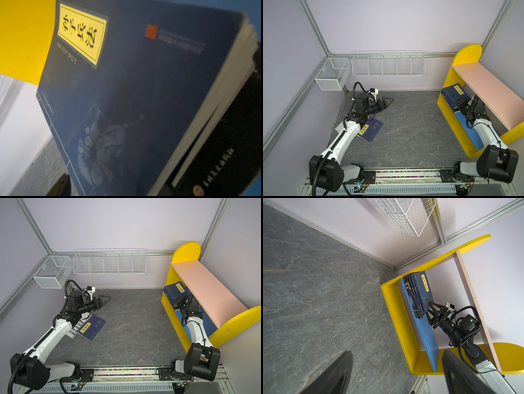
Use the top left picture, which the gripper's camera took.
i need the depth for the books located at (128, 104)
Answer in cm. Estimated at 10 centimetres.
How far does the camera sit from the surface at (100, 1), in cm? It's about 12 centimetres away.
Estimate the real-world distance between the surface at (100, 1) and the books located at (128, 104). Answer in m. It's about 0.08 metres.
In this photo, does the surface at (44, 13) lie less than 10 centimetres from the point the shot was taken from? no
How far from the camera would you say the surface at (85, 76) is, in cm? Depth: 13 centimetres.
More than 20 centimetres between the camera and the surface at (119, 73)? no
